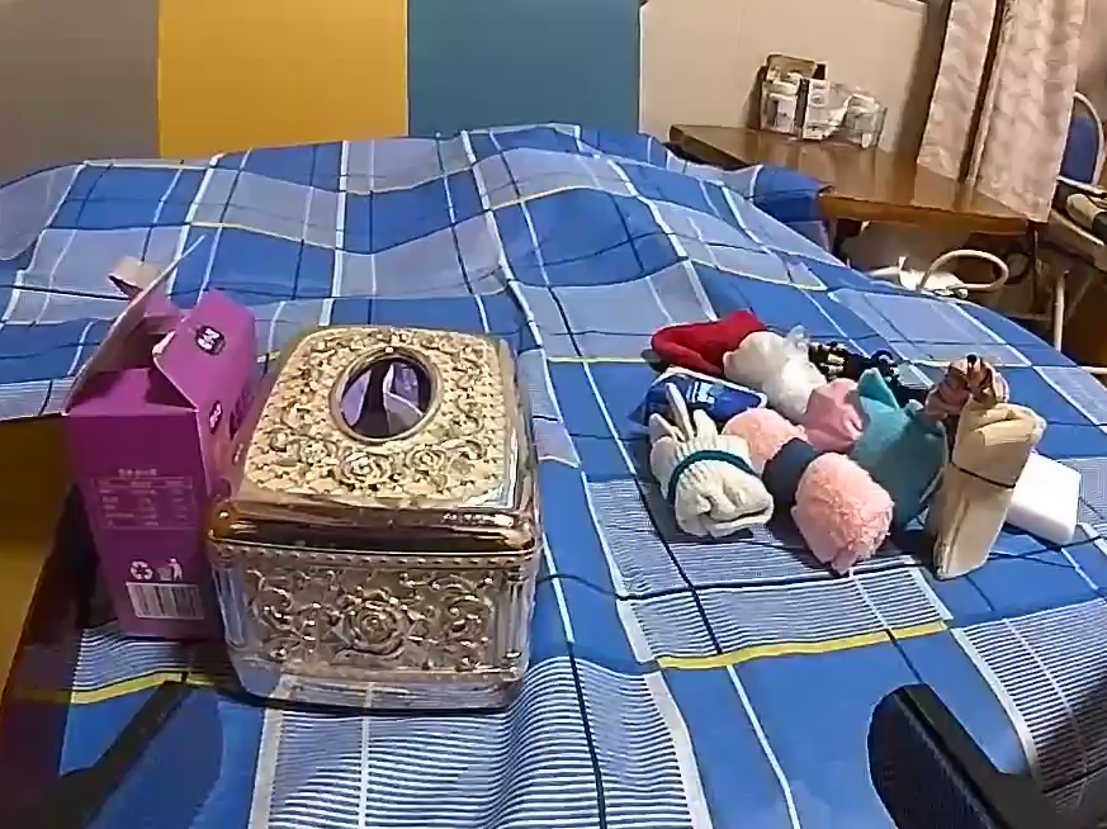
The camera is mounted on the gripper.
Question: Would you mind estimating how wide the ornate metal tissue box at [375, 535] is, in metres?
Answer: About 0.109 m

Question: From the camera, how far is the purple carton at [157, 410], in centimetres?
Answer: About 26.8 cm

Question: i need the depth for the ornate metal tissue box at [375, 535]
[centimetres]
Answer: About 25.8 cm

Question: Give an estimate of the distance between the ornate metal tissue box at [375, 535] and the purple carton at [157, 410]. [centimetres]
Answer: About 9.9 cm

